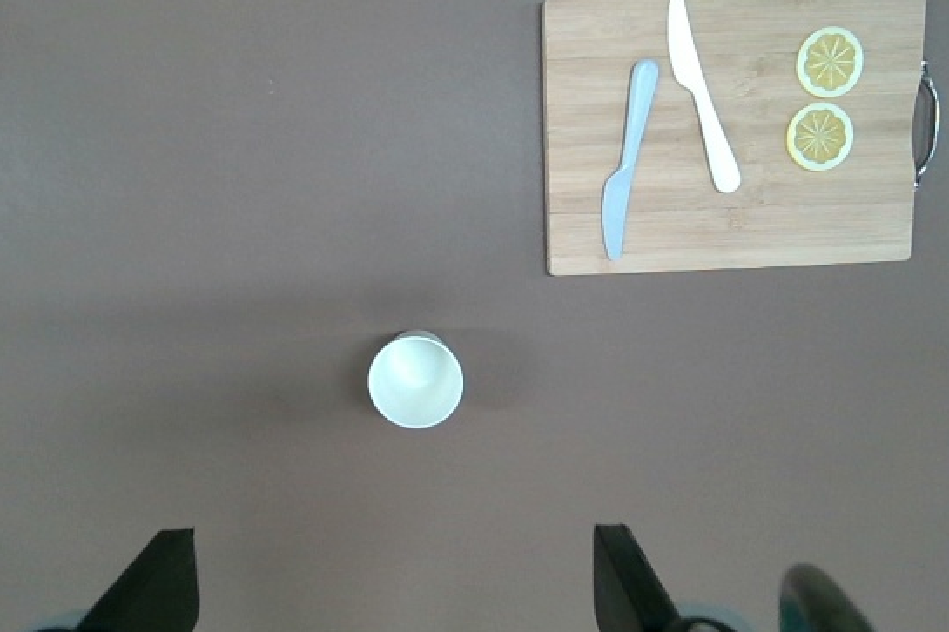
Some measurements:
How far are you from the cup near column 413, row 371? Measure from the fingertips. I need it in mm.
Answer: 437 millimetres, roughly.
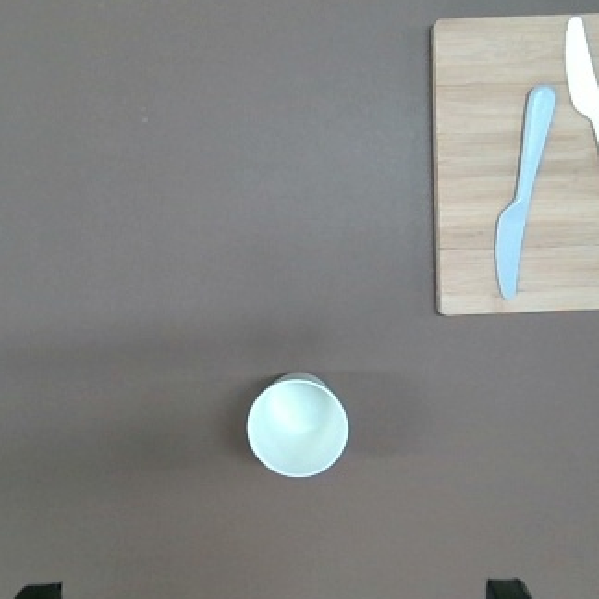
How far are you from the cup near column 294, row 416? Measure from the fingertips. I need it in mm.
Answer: 437 millimetres, roughly.
